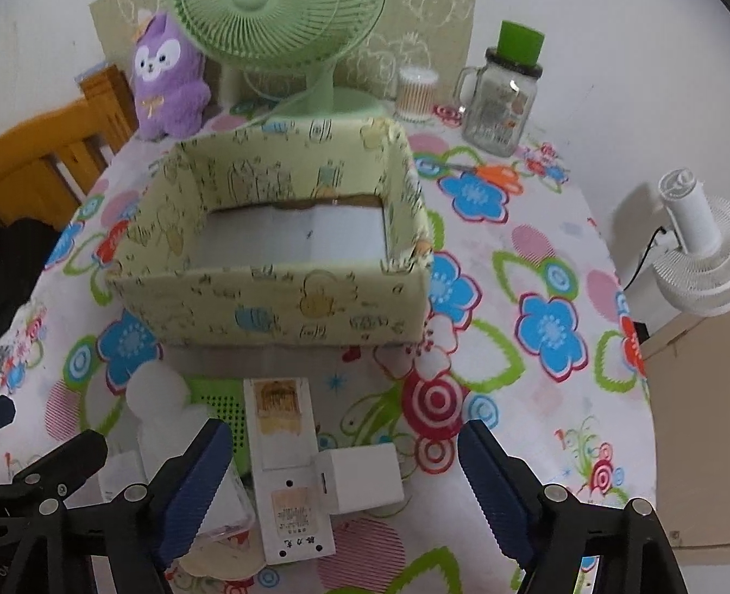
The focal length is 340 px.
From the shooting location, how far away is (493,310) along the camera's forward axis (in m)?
0.272

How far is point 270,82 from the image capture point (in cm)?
45.0

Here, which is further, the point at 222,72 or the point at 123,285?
the point at 222,72

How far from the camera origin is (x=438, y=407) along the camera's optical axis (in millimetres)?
227

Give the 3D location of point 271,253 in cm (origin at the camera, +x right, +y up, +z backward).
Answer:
(-8.1, 3.9, -28.4)

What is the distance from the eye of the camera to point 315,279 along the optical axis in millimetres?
167

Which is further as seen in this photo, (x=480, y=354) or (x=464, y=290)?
(x=464, y=290)

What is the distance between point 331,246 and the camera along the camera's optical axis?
291mm

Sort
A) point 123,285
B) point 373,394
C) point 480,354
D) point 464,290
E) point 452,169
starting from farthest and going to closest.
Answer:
point 452,169
point 464,290
point 480,354
point 373,394
point 123,285

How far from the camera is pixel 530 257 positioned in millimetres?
307

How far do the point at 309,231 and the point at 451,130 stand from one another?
283 mm

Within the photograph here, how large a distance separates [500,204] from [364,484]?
1.038 ft

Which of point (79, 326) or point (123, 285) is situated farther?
point (79, 326)

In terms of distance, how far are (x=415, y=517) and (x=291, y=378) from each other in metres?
0.127

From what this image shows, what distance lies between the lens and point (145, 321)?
0.650ft

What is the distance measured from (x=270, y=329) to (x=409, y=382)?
10.6 centimetres

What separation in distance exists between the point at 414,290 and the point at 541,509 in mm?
131

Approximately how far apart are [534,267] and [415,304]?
0.181 meters

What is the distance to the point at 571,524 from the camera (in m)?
0.054

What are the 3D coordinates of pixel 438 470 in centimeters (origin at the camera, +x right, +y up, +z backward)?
(5.2, -11.7, -20.3)

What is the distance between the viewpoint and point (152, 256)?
204 mm

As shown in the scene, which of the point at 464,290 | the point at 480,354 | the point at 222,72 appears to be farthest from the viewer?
the point at 222,72

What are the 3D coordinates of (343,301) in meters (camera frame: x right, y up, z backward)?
(-0.012, -0.003, -0.186)
